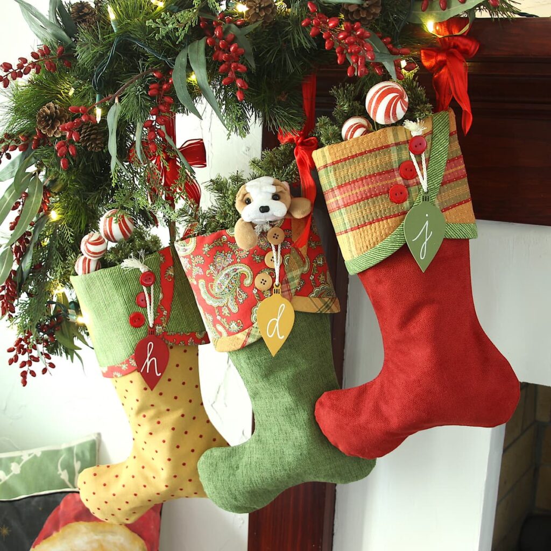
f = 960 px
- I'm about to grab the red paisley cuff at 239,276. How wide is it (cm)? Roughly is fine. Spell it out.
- nineteen centimetres
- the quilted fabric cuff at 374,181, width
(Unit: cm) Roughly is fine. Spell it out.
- nineteen centimetres
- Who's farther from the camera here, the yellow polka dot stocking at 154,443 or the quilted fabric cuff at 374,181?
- the yellow polka dot stocking
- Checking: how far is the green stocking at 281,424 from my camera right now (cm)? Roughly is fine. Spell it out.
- one hundred forty centimetres
